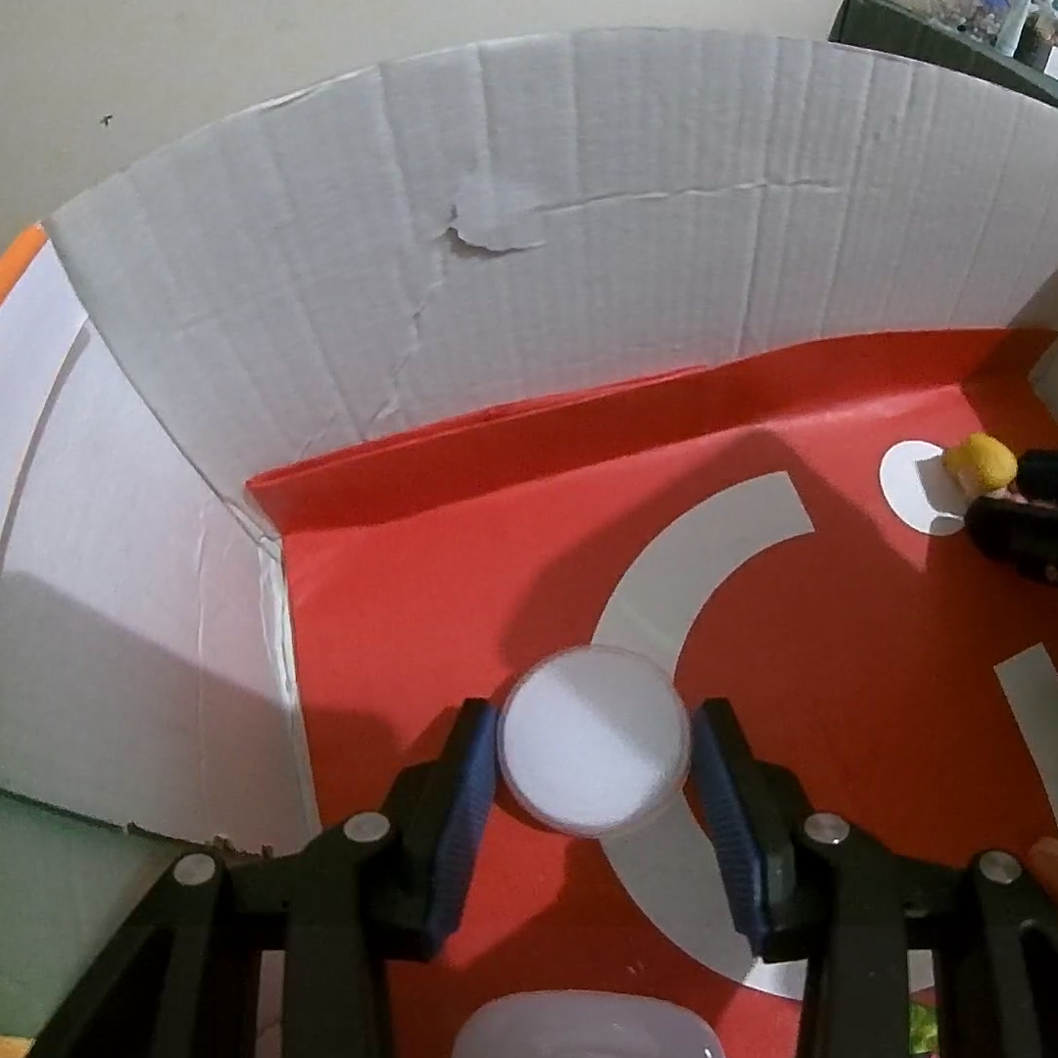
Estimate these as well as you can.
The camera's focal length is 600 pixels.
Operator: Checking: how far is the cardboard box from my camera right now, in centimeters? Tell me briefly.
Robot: Roughly 11.2cm.
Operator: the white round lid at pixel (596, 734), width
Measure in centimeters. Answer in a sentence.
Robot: I'd put it at 3.7cm.
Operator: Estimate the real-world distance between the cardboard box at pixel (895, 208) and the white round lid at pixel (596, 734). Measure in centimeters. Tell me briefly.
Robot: Approximately 13.8cm.
